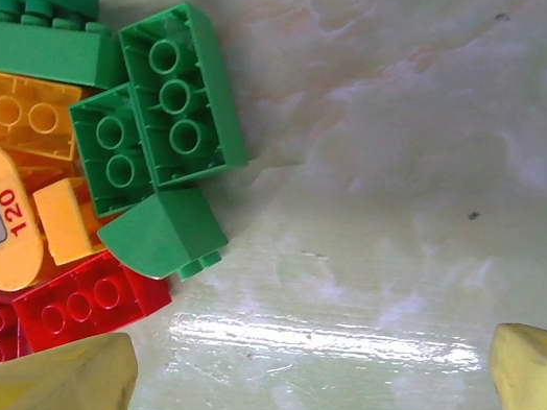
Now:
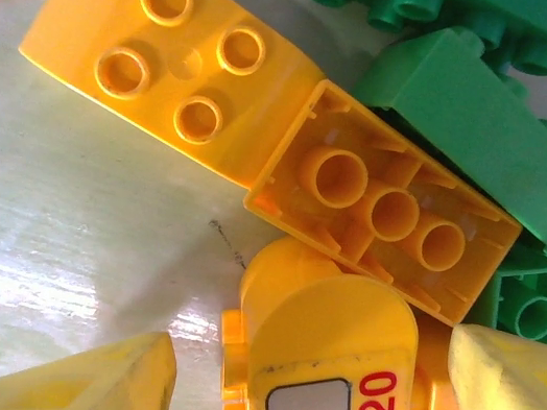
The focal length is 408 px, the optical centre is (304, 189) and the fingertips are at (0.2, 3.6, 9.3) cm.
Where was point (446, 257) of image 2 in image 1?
[50, 122]
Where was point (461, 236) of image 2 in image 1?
[51, 107]
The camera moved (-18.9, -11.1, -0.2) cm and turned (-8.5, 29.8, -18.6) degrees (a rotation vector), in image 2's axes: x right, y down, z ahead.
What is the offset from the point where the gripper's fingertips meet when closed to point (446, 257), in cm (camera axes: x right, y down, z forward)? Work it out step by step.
In image 1: (50, 122)
Lens distortion: small
With the camera's turn undone = (50, 122) rotated by (8.5, -29.8, 18.6) degrees = (-399, -225)
Parallax in x = -399 - 446 = -845 px
Pixels from centre = -399 - 304 = -703 px
Depth = (focal length * move right - pixels from centre * move ahead) / parallax = (408 * (-18.9) - (-703) * (-0.2)) / (-845) = (-7711.2 - 140.6) / (-845) = -7851.8 / (-845) = 9.3 cm
Right of the camera = (x - centre x) * depth / focal length = (446 - 304) * 9.3 / 408 = 3.2 cm
Down from the camera = (y - centre y) * depth / focal length = (257 - 189) * 9.3 / 408 = 1.6 cm
From the fingertips = (right, down, depth) - fingertips = (3.2, 1.6, 9.3) - (0.2, 3.6, 9.3) = (3.0, -2.0, 0.0) cm
Between the fingers? no
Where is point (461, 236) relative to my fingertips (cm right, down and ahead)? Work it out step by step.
In image 1: (51, 107)
Lens distortion: small
With the camera's turn undone = (51, 107) rotated by (8.5, -29.8, 18.6) degrees = (-389, -252)
Parallax in x = -389 - 461 = -850 px
Pixels from centre = -389 - 304 = -693 px
Depth = (focal length * move right - pixels from centre * move ahead) / parallax = (408 * (-18.9) - (-693) * (-0.2)) / (-850) = (-7711.2 - 138.6) / (-850) = -7849.8 / (-850) = 9.2 cm
Right of the camera = (x - centre x) * depth / focal length = (461 - 304) * 9.2 / 408 = 3.5 cm
Down from the camera = (y - centre y) * depth / focal length = (236 - 189) * 9.2 / 408 = 1.1 cm
From the fingertips = (right, down, depth) - fingertips = (3.5, 1.1, 9.2) - (0.2, 3.6, 9.3) = (3.3, -2.5, -0.1) cm
Between the fingers? no
